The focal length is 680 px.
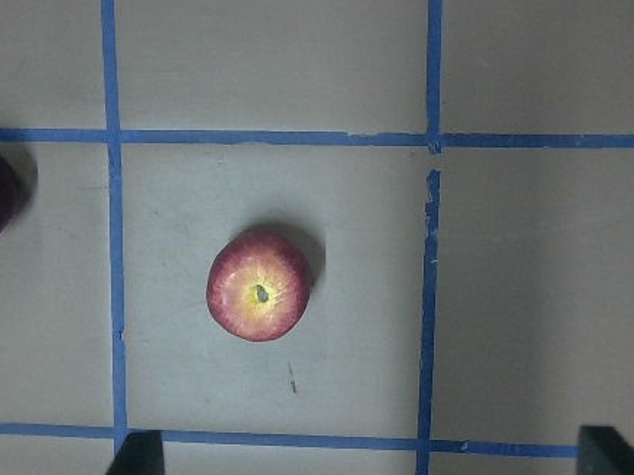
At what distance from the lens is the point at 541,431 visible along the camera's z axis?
53.7cm

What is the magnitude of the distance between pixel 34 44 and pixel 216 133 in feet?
0.495

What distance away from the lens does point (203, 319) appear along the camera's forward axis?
529 millimetres

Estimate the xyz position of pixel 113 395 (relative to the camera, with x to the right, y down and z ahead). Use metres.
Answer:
(-0.161, 0.124, 0.542)

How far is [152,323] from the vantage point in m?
0.531

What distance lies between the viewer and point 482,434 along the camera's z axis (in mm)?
541

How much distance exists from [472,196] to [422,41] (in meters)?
0.120

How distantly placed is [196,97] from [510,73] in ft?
0.756

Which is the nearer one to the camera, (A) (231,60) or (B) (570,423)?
(A) (231,60)

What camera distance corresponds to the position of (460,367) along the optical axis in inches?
20.92

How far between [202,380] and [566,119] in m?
0.340

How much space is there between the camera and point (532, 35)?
0.479 metres

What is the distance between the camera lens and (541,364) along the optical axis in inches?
20.82

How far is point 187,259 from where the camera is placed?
52.0cm

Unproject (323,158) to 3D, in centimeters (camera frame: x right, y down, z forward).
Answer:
(0.5, -5.9, 50.1)

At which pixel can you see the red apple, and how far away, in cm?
(259, 285), 46.4 cm

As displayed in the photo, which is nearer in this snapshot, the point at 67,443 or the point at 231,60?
the point at 231,60
